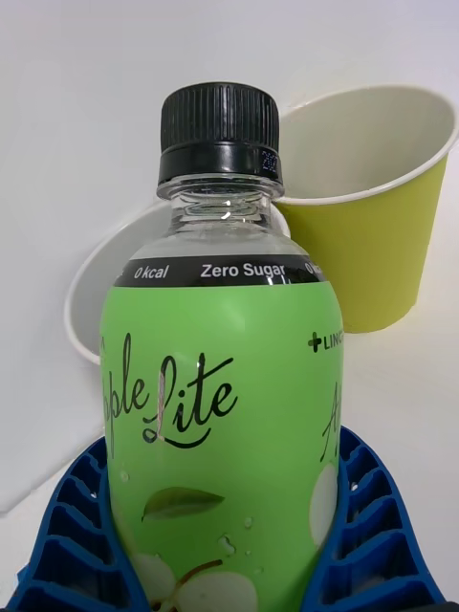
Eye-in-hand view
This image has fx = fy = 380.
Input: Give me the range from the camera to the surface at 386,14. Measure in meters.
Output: 0.453 meters.
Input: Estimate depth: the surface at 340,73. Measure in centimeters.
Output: 45.3 centimeters.
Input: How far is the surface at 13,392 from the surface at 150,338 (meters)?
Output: 0.406 meters.
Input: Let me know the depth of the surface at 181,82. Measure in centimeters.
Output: 36.0 centimeters.
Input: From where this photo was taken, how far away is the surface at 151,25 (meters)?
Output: 0.325 meters.
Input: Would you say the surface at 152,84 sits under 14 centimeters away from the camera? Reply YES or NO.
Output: NO.
